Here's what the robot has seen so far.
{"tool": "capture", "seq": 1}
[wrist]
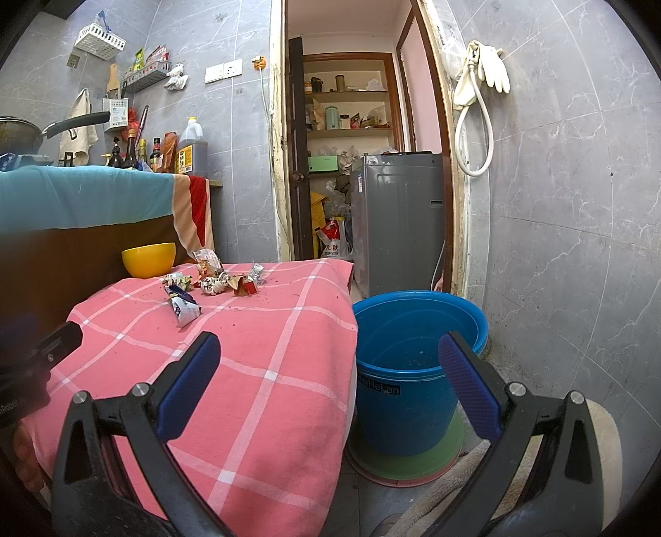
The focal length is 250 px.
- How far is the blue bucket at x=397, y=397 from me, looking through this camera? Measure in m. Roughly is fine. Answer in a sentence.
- The camera sees the blue bucket at x=397, y=397 at a depth of 0.30 meters.
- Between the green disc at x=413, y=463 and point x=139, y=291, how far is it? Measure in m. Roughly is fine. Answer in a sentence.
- Between point x=139, y=291 and the green disc at x=413, y=463, the distance is 0.63 meters.
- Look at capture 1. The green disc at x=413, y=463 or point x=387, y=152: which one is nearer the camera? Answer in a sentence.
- In the depth comparison of the green disc at x=413, y=463 and point x=387, y=152, the closer one is the green disc at x=413, y=463.
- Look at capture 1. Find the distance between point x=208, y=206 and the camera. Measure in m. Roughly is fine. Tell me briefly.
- The range from the camera to point x=208, y=206 is 0.75 meters.
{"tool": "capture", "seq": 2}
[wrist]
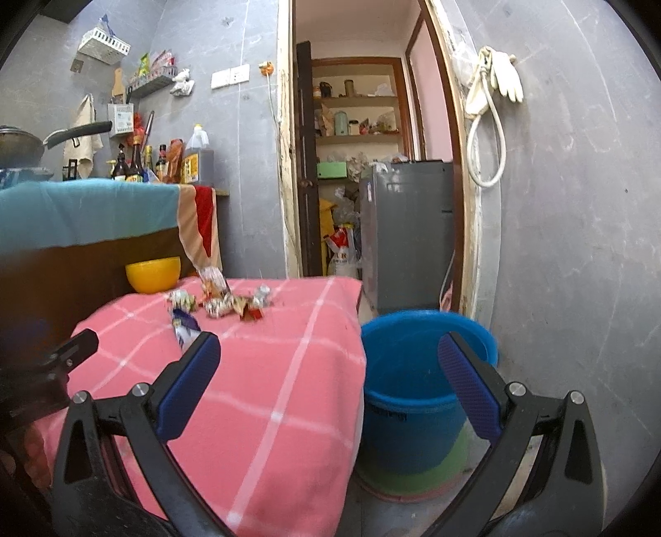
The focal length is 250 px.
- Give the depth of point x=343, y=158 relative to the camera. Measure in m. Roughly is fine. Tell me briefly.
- The picture puts point x=343, y=158 at a depth of 2.03 meters.
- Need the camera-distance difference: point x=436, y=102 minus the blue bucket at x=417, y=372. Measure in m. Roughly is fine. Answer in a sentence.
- Relative to the camera, point x=436, y=102 is deeper than the blue bucket at x=417, y=372 by 0.80 meters.
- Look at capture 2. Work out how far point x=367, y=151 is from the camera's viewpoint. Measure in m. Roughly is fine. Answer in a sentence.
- The estimated depth of point x=367, y=151 from the camera is 2.02 meters.
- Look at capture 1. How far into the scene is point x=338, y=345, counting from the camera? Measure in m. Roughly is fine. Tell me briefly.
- From the lens, point x=338, y=345 is about 0.25 meters away.
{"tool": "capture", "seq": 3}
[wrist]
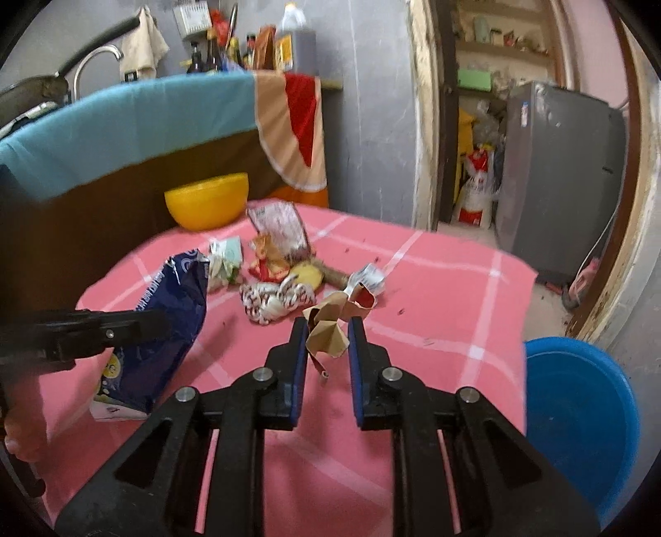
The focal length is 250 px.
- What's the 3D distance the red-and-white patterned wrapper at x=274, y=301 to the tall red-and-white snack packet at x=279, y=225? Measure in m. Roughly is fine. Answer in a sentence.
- The Euclidean distance from the red-and-white patterned wrapper at x=274, y=301 to the tall red-and-white snack packet at x=279, y=225 measures 0.09 meters.
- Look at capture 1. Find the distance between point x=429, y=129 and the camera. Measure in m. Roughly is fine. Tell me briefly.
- The distance from the camera to point x=429, y=129 is 1.42 meters.
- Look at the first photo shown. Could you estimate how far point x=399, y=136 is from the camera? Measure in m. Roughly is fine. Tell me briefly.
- Measured from the camera, point x=399, y=136 is 1.87 meters away.
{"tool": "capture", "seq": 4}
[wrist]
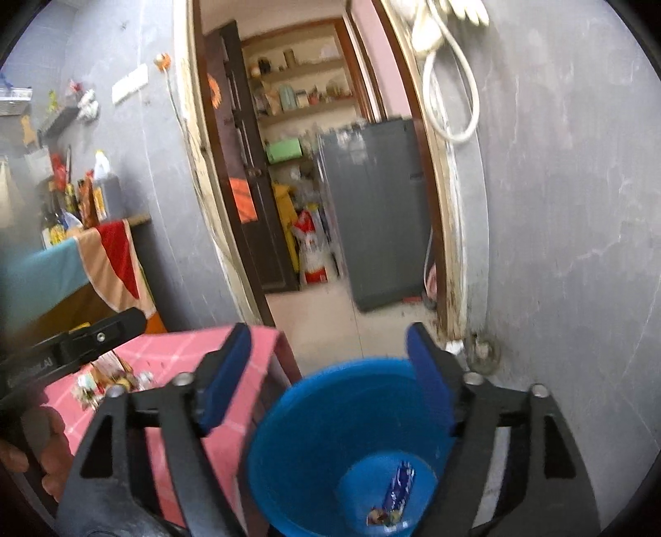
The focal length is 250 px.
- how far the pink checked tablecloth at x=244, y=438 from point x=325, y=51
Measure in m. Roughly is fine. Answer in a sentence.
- The real-world distance between the pink checked tablecloth at x=244, y=438 and point x=325, y=51 is approximately 2.23 meters.
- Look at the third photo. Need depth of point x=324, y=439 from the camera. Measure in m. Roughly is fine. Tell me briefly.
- The depth at point x=324, y=439 is 0.11 meters.
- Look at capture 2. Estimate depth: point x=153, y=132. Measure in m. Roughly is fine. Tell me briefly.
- The camera's distance to point x=153, y=132 comes out to 0.83 meters.
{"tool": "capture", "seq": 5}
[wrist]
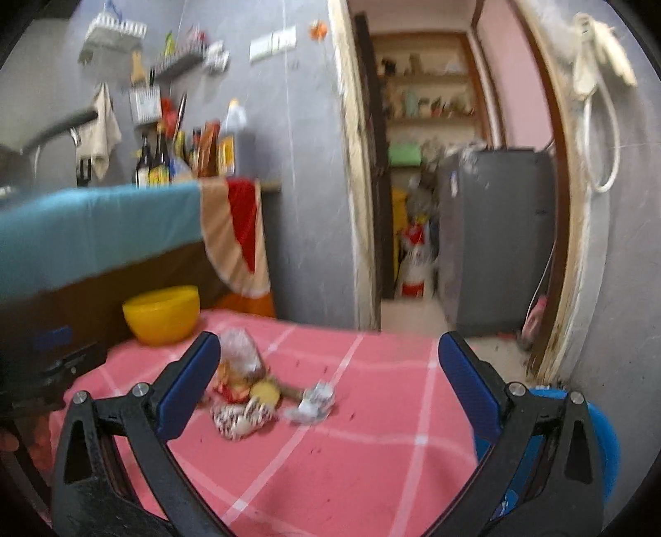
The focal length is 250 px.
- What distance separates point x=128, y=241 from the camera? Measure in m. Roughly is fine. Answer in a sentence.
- The estimated depth of point x=128, y=241 from the camera is 0.29 meters.
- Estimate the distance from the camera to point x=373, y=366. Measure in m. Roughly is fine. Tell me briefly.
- The picture puts point x=373, y=366 at a depth of 0.26 meters.
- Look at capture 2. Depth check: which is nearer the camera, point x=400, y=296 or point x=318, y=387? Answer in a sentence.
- In the depth comparison of point x=400, y=296 and point x=318, y=387, the closer one is point x=318, y=387.
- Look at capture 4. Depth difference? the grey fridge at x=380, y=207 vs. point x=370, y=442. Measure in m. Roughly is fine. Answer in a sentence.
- With point x=370, y=442 set to zero depth, the grey fridge at x=380, y=207 sits at 0.66 meters.
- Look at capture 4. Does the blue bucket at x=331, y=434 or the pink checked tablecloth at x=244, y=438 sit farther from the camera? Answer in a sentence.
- Of the blue bucket at x=331, y=434 and the pink checked tablecloth at x=244, y=438, the more remote from the camera is the blue bucket.
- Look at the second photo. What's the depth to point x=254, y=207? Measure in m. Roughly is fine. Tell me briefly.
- The z-distance from the camera to point x=254, y=207 is 0.88 meters.
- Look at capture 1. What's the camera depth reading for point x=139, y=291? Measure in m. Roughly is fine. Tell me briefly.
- Point x=139, y=291 appears at a camera distance of 0.36 meters.
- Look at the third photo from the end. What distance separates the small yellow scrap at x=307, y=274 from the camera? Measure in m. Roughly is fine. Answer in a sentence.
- Seen from the camera, the small yellow scrap at x=307, y=274 lies at a depth of 0.22 meters.
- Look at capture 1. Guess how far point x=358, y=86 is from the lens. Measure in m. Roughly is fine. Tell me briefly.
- Point x=358, y=86 has a depth from the camera of 1.90 meters.
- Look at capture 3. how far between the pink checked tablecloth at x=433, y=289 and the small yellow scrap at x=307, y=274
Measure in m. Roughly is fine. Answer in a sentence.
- Taking depth into account, the pink checked tablecloth at x=433, y=289 and the small yellow scrap at x=307, y=274 are 0.11 meters apart.
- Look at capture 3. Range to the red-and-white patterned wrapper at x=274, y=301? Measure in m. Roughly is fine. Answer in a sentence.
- The range from the camera to the red-and-white patterned wrapper at x=274, y=301 is 0.19 meters.
